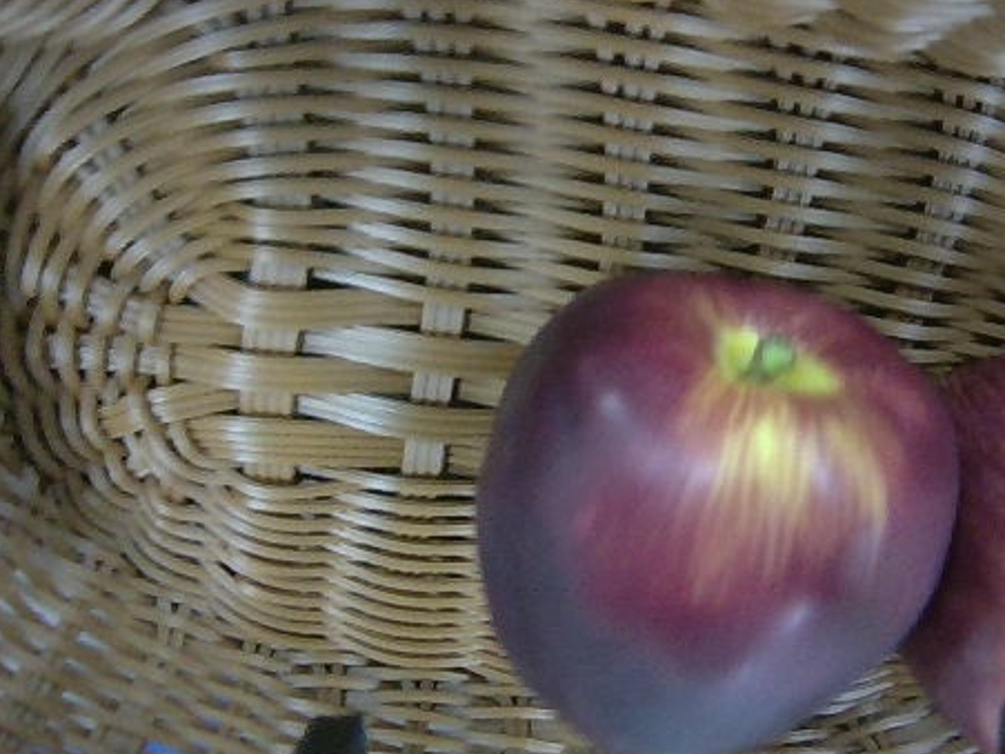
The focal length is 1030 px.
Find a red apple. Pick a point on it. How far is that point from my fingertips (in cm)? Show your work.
Where the fingertips would meet: at (676, 732), depth ≈ 16.0 cm
Red apple: at (717, 488), depth ≈ 15.6 cm
Forward = object depth - fingertip depth = 15.6 - 16.0 = -0.4 cm
Right of the fingertips ≈ 0.6 cm
Down from the fingertips ≈ -3.8 cm
Distance = √(forward² + right² + down²) = √((-0.4)² + 0.6² + (-3.8)²) = 3.9 cm
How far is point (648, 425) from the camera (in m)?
0.158
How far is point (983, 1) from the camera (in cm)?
16.6
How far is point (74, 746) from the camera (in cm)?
22.4
